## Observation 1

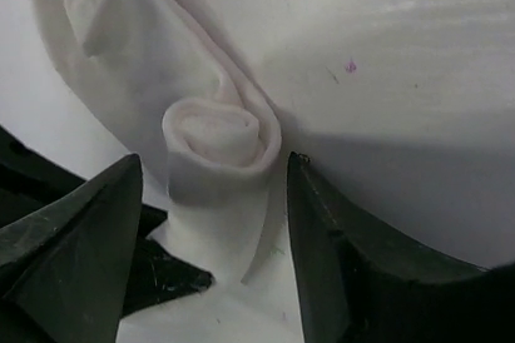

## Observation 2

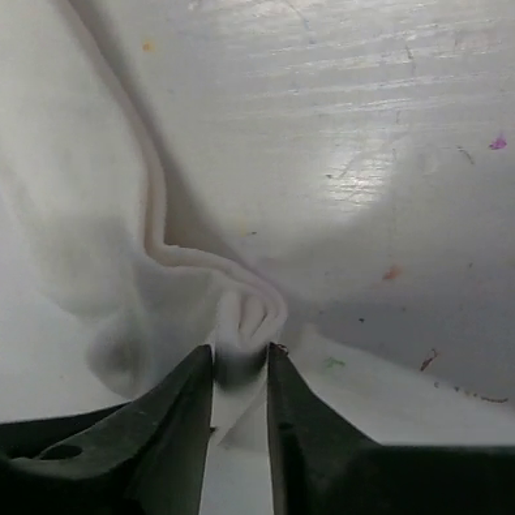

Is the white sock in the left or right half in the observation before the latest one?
Left.
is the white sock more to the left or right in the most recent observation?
Left.
